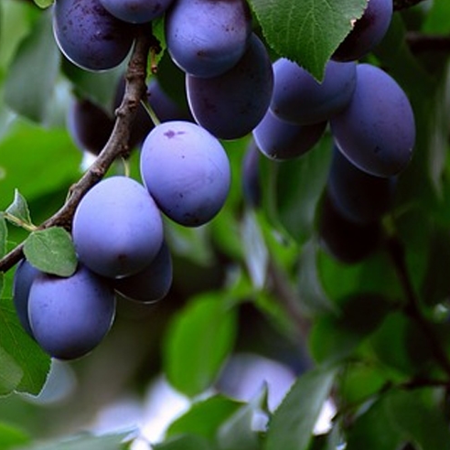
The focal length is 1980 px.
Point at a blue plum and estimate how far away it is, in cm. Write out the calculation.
Location: (376, 124)
Endpoints: (371, 65), (380, 176)
Size in pixels = sqrt((380 - 371)**2 + (176 - 65)**2) = 111 px
True size ~ 4.4 cm
Distance from the camera = focal length * true size / size in pixels = 1980 * 4.4 / 111 = 78.5 cm
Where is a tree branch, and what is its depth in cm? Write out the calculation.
Location: (108, 150)
Endpoints: (2, 273), (154, 38)
Size in pixels = sqrt((154 - 2)**2 + (273 - 38)**2) = 280 px
True size ~ 9.9 cm
Distance from the camera = focal length * true size / size in pixels = 1980 * 9.9 / 280 = 70.0 cm
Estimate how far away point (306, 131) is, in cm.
78.7
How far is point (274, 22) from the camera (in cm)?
69.9
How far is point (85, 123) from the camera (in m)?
1.013
